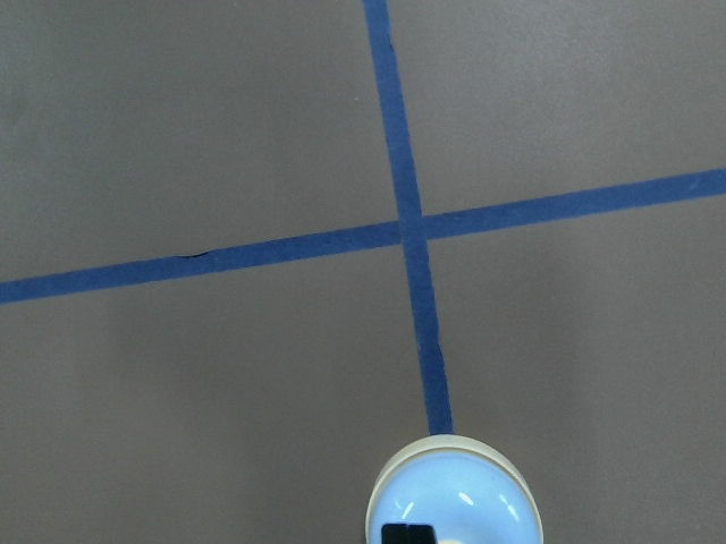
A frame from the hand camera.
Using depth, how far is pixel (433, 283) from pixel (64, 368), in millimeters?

Approximately 167 mm.

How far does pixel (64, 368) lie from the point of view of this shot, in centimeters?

23.2 cm, roughly.

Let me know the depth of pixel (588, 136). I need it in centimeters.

I'd estimate 20.6 cm.

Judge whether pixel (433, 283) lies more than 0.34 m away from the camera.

No

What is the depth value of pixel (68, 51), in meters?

Looks like 0.243 m.

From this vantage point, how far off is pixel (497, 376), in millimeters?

Depth: 205 mm.

